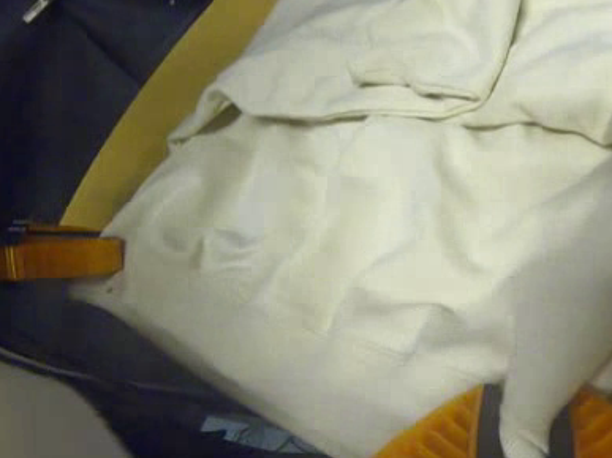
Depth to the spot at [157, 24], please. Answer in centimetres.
93.0 centimetres
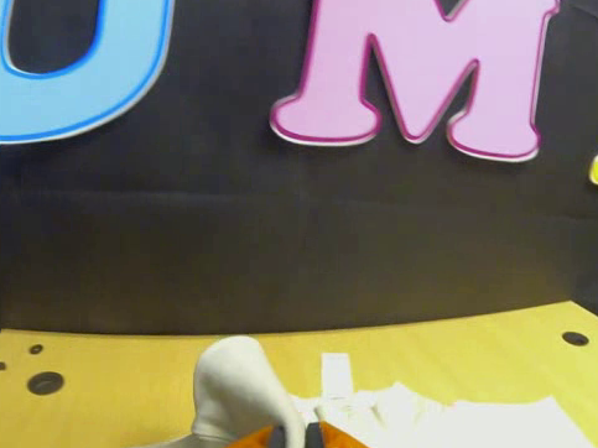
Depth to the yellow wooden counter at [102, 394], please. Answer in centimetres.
40.2 centimetres
